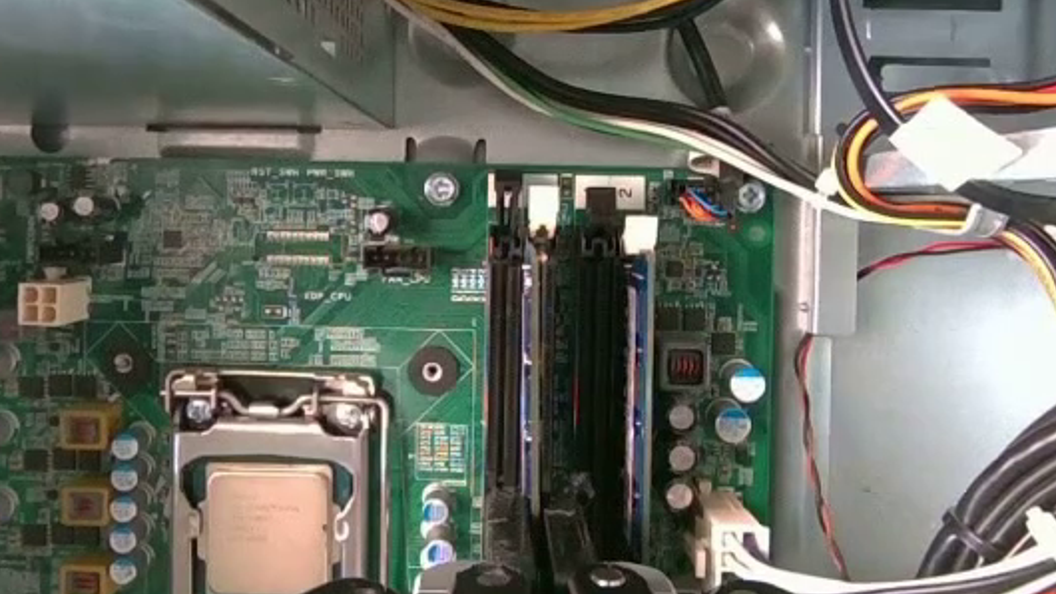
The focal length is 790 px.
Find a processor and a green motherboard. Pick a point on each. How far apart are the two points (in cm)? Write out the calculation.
Processor: pixel (265, 527), depth ≈ 18.4 cm
Green motherboard: pixel (311, 268), depth ≈ 18.9 cm
Difference across the image ≈ 6.1 cm
Depth difference = 18.9 − 18.4 = 0.5 cm
Straight-line distance = √(difference across the image² + depth difference²) = √(6.1² + 0.5²) = 6.1 cm
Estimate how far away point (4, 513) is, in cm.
18.9
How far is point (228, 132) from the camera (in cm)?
19.3
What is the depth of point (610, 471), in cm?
17.1
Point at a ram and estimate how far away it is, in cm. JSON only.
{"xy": [638, 365], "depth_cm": 16.2}
